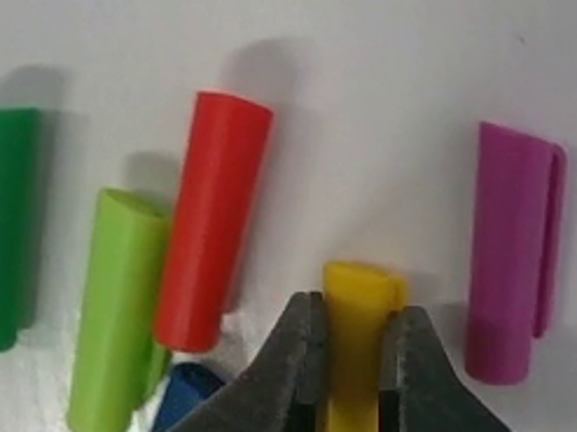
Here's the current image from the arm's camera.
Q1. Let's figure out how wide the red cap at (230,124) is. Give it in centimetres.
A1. 1.1 centimetres

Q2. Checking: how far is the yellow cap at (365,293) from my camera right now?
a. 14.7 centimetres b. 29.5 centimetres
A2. a. 14.7 centimetres

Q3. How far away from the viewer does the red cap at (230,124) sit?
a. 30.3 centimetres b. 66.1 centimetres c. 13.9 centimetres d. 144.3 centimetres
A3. c. 13.9 centimetres

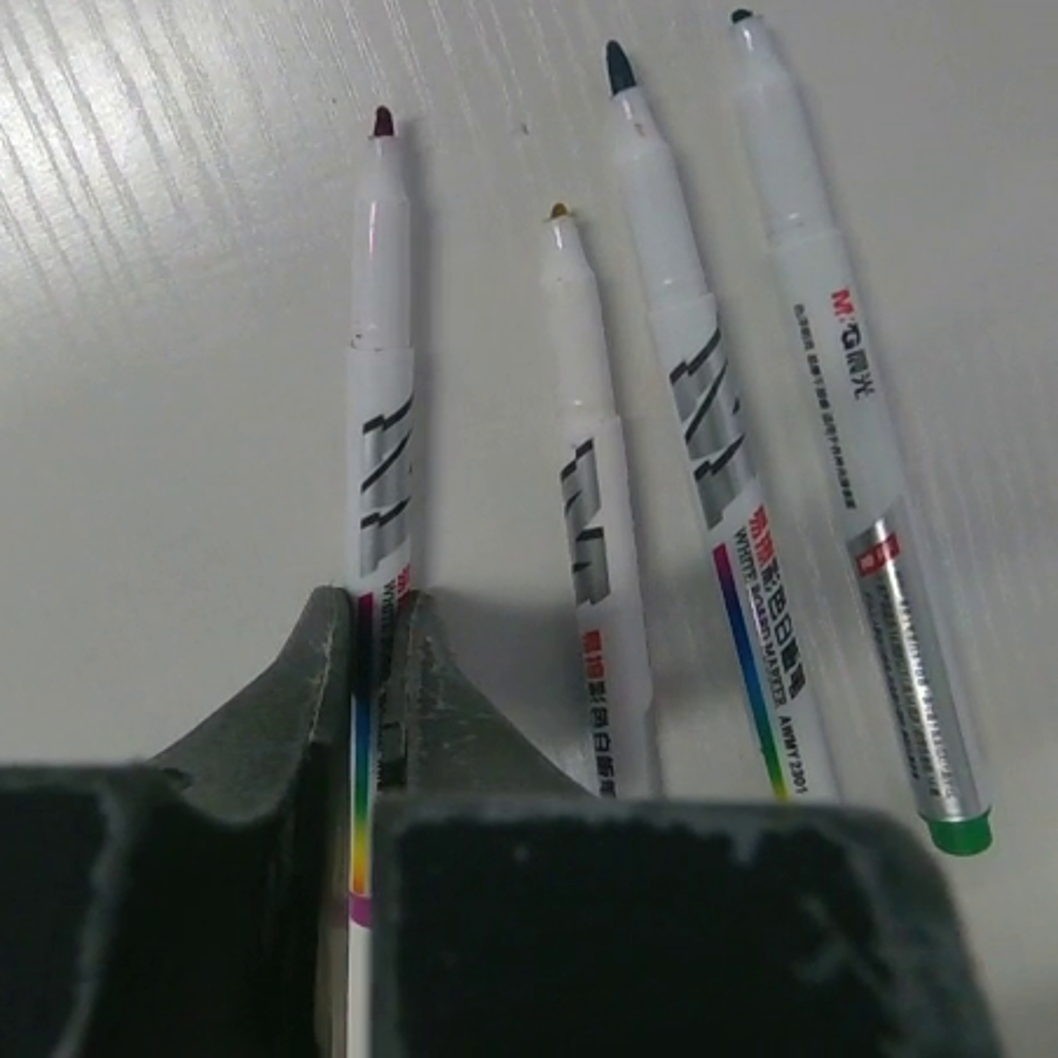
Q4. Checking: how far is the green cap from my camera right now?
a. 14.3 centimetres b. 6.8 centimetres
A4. a. 14.3 centimetres

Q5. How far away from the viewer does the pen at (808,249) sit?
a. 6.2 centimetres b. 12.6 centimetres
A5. b. 12.6 centimetres

